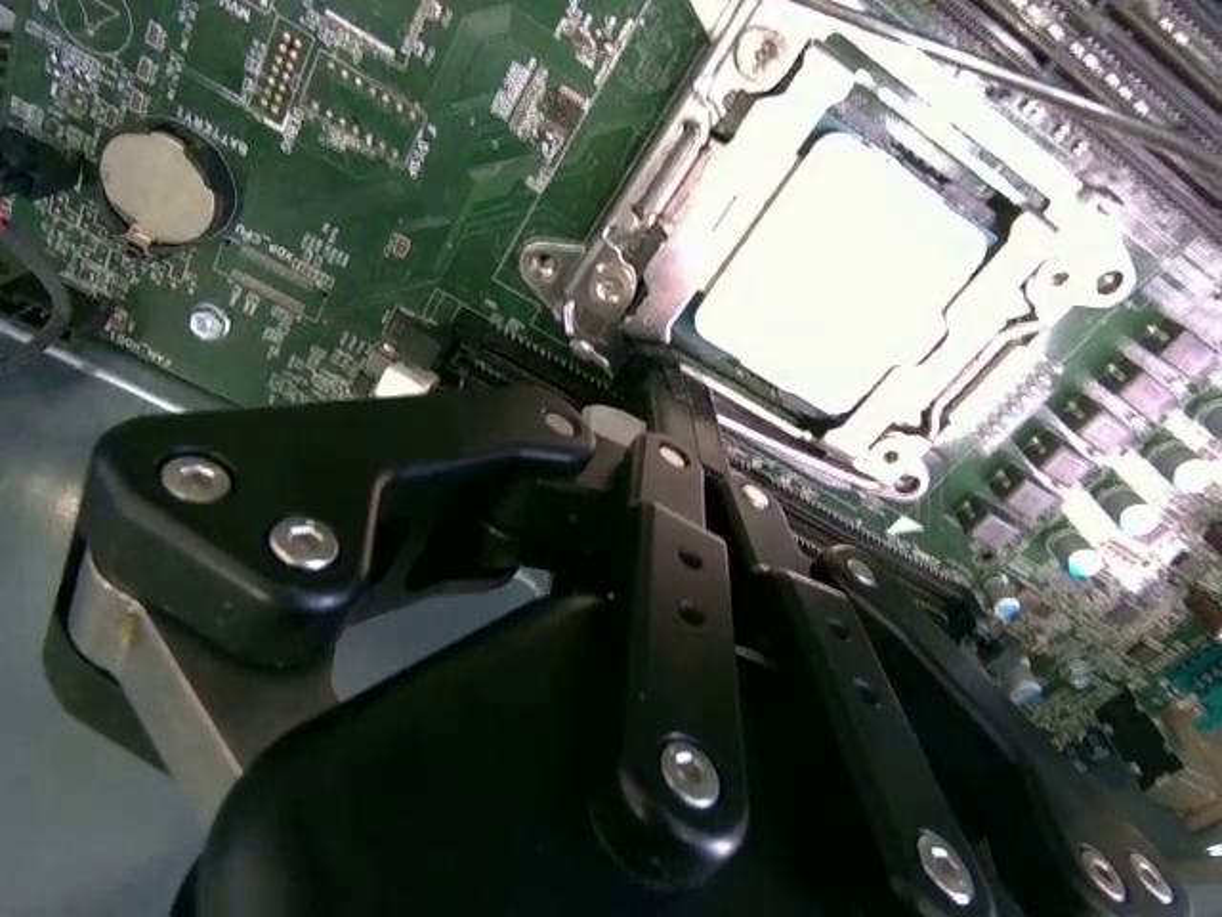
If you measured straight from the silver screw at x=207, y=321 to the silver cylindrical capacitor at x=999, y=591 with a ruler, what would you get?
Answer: Best guess: 0.189 m.
